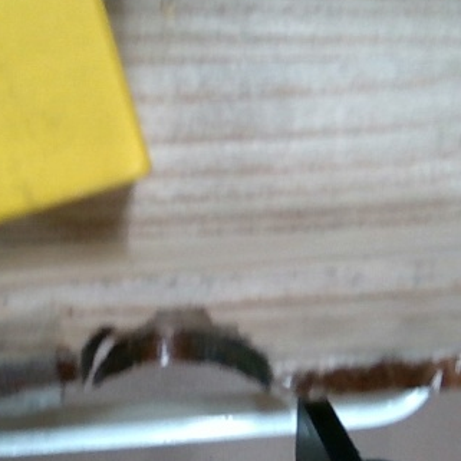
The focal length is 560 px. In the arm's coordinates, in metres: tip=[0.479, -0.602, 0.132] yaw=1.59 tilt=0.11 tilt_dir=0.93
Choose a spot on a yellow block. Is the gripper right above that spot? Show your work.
Yellow block: at (2, 71)
Where the gripper would land: (133, 424)
Gap right in the picture ~ -0.025 m
Gap up in the picture ~ 0.100 m
Picture right, in the arm's axes = (cos(yaw), sin(yaw)) = (cos(1.59), sin(1.59)) = (-0.019, 1.000)
Picture up, in the arm's axes = (-sin(yaw), cos(yaw)) = (-1.000, -0.019)
Move = gap right * picture right + gap up * picture up = -0.025 * (-0.019, 1.000) + 0.100 * (-1.000, -0.019) = (-0.100, -0.027) m
Goal = tip + move = (0.479, -0.602) + (-0.100, -0.027) = (0.379, -0.629) m
Distance to move = sqrt((-0.100)**2 + (-0.027)**2) = 0.104 m
Lined up (within 0.02 m)? 0.104 >= 0.02, so no
